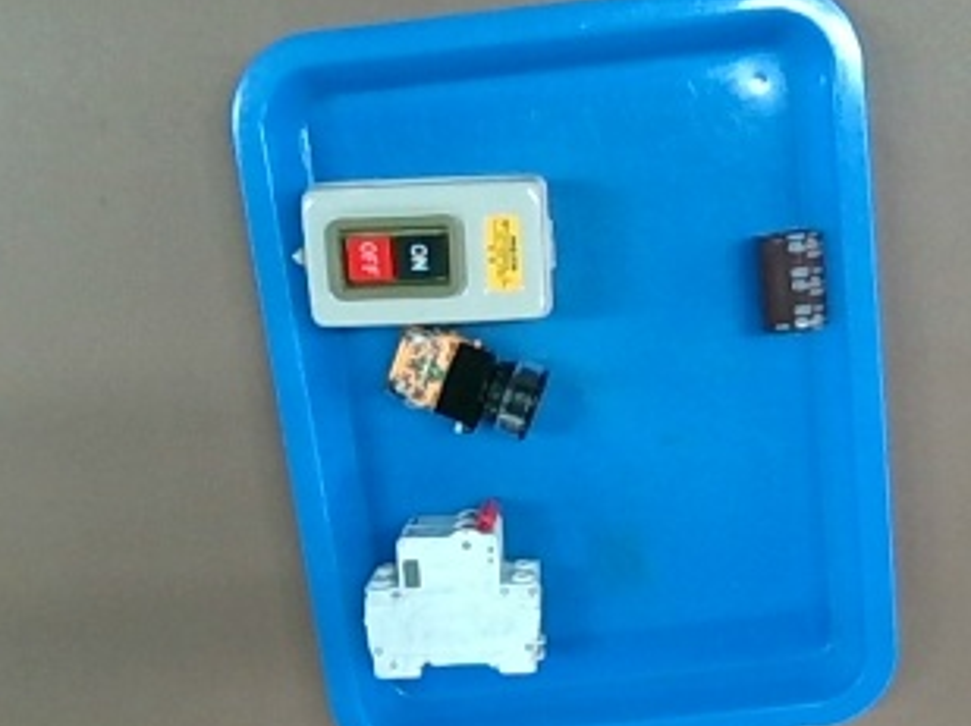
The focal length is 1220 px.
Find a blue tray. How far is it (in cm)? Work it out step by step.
Pixel: (696, 485)
Edge pixels: (279, 412), (879, 343)
Span in the image = √((879 - 279)² + (412 - 343)²) = 604 px
True span ≈ 26.2 cm
Depth = focal length × true span / span in the image = 1220 × 26.2 / 604 = 52.9 cm
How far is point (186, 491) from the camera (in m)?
0.57
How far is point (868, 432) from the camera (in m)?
0.54
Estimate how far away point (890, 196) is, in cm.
54.1
